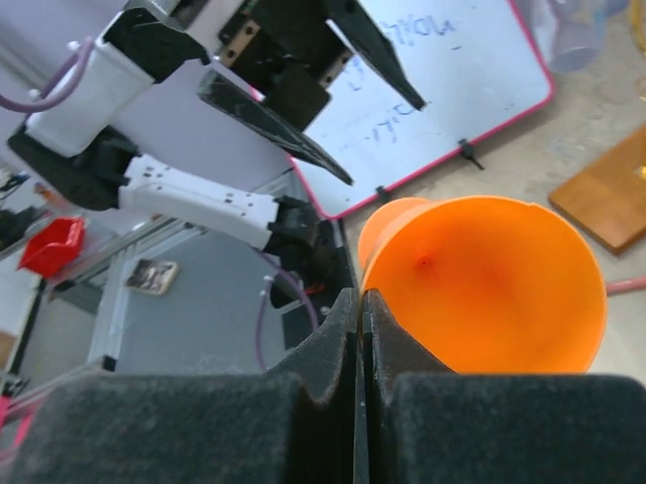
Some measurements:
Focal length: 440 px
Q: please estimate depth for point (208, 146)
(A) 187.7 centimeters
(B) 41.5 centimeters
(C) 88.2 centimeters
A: (C)
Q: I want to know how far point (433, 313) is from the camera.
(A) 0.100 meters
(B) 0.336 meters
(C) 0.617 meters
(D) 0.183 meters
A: (D)
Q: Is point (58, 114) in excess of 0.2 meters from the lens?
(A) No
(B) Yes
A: (B)
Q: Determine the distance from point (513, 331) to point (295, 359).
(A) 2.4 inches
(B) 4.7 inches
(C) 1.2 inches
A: (B)
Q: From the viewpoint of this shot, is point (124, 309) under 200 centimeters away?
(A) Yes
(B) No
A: (A)
